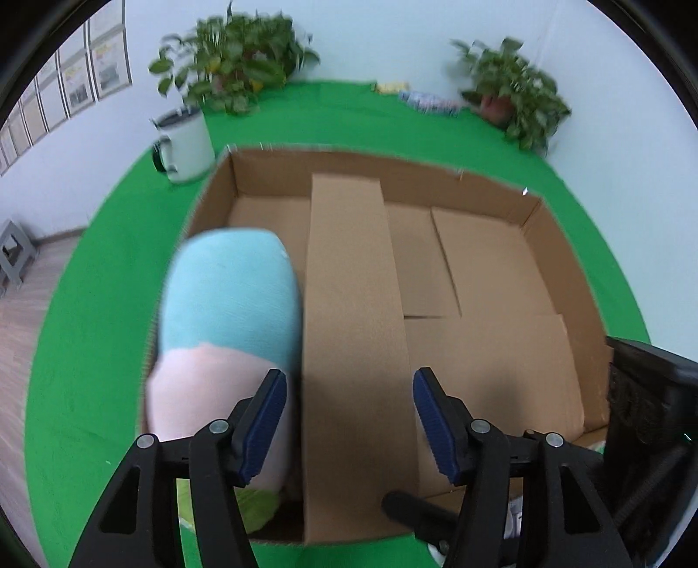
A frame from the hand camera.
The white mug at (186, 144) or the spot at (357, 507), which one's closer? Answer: the spot at (357, 507)
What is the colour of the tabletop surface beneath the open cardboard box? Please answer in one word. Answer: Green
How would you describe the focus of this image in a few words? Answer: Slightly soft and blurry
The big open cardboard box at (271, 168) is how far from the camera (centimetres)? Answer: 29.1 cm
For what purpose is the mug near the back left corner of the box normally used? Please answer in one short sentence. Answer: It is normally used for drinking beverages.
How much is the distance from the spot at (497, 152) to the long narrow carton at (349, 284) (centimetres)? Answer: 71.5 cm
